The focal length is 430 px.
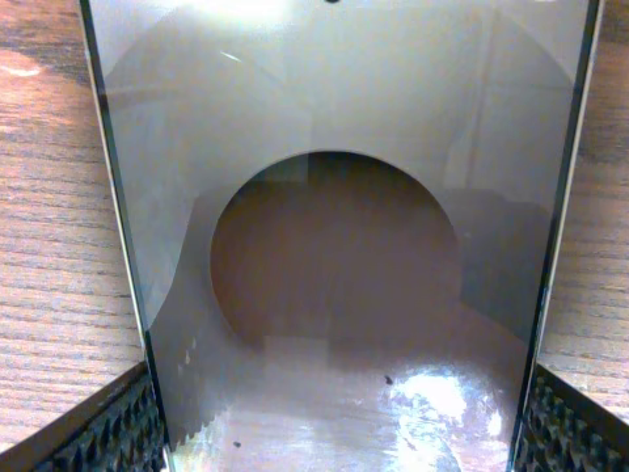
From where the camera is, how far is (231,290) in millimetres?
88

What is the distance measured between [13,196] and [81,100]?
0.025m

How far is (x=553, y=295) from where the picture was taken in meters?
0.085

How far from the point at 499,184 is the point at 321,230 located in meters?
0.034

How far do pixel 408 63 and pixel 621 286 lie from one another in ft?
0.210

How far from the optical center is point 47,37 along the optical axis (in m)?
0.078

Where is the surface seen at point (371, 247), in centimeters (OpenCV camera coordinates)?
(1.1, 0.2, 8.2)

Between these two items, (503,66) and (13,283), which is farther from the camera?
(13,283)

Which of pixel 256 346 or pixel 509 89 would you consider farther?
pixel 256 346

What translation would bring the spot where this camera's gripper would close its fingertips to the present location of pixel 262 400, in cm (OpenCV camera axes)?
(-1.8, 0.3, 0.1)

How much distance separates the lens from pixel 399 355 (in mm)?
89

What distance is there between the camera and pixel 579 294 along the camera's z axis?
0.085 meters

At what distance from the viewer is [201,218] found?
83 mm

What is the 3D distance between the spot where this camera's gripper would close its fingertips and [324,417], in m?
0.008

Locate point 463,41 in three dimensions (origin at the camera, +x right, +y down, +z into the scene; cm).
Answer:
(2.5, -3.2, 6.9)

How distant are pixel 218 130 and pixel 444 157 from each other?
0.041m

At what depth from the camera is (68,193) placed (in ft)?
0.287

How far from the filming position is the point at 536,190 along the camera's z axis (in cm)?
7.7

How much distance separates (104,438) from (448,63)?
8.9 centimetres

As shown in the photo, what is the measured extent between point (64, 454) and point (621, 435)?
0.086 m

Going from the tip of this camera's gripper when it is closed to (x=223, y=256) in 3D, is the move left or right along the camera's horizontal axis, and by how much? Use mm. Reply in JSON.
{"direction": "left", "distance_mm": 25}

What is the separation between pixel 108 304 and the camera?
0.095m

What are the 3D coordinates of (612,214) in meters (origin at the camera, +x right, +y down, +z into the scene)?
(0.059, -0.004, 0.079)
